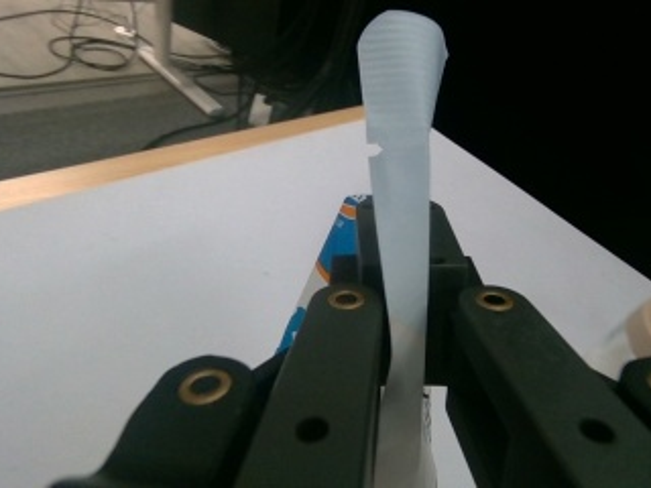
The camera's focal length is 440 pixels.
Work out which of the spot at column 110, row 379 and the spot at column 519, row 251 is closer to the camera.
the spot at column 110, row 379
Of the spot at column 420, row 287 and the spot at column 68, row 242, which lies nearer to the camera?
the spot at column 420, row 287
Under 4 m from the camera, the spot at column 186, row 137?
yep
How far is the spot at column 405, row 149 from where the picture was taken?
0.078 m
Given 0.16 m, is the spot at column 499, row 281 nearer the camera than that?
nope
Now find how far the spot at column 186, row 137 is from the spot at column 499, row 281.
1.370 m
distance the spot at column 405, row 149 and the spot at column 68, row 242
0.279 m
